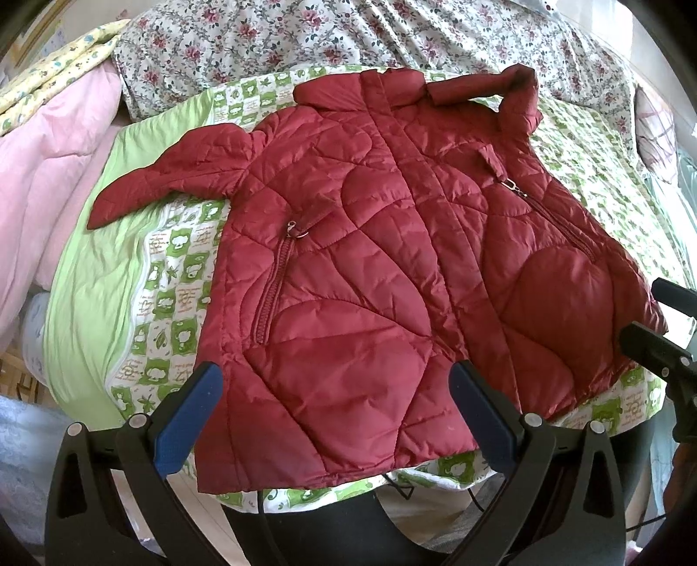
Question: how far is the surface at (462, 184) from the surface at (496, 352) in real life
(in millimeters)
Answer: ~216 mm

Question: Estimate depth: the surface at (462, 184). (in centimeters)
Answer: ~30.7 cm

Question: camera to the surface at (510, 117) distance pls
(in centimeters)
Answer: ~31.8 cm

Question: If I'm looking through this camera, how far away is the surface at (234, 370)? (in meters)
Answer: ~0.194 m

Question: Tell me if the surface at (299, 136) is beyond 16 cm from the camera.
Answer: Yes

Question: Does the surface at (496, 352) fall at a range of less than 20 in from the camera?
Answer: Yes

